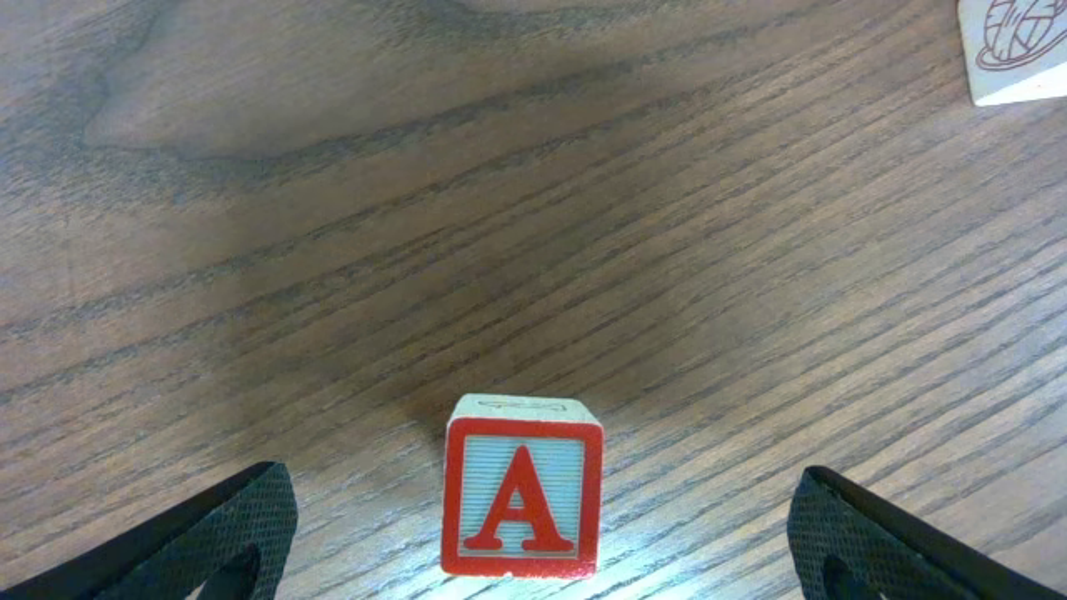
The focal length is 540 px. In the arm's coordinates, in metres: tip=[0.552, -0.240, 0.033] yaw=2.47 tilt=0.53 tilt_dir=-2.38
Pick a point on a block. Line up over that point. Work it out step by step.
Block: pixel (524, 444)
Going straight down, the gripper lands at: (530, 485)
Offset right in the image ≈ -0.001 m
Offset up in the image ≈ 0.007 m
Image right, in the arm's axes = (cos(yaw), sin(yaw)) = (cos(2.47), sin(2.47)) = (-0.783, 0.622)
Image up, in the arm's axes = (-sin(yaw), cos(yaw)) = (-0.622, -0.783)
Move = offset right × image right + offset up × image up = -0.001 × (-0.783, 0.622) + 0.007 × (-0.622, -0.783) = (-0.004, -0.006) m
Target = tip + move = (0.552, -0.240) + (-0.004, -0.006) = (0.548, -0.246) m
Length of the move = √((-0.004)² + (-0.006)²) = 0.007 m
Lined up before the move (within 0.02 m)? 0.007 < 0.02, so yes
